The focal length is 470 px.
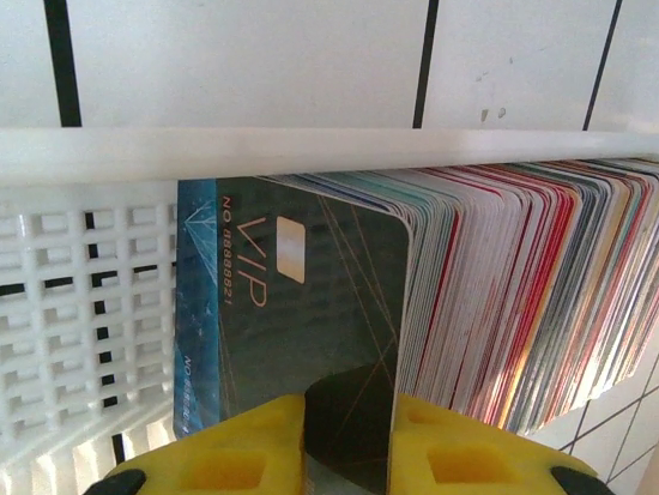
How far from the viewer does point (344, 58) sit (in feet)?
0.43

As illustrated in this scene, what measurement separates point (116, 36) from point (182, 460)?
85mm

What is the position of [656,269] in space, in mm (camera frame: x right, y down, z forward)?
(112, 7, 160)

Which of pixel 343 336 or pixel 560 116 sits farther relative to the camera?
pixel 560 116

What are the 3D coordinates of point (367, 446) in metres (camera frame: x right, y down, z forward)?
(0.006, 0.033, 0.078)

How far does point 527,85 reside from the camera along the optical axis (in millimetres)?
175

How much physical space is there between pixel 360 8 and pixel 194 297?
0.09m

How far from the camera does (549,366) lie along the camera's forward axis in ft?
0.46

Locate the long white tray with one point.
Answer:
[58,301]

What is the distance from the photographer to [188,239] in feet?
0.37

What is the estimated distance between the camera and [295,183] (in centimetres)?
8.5

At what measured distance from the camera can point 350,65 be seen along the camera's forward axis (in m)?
0.13

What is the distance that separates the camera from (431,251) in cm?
9.1

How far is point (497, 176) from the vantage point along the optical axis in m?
0.12

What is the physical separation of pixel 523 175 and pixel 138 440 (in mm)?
129

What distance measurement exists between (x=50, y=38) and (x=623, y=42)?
0.700 ft

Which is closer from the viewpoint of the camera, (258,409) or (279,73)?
(258,409)

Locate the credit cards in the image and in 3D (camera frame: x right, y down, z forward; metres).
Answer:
(549, 277), at (0.056, 0.008, 0.120)

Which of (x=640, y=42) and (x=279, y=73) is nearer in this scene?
(x=279, y=73)
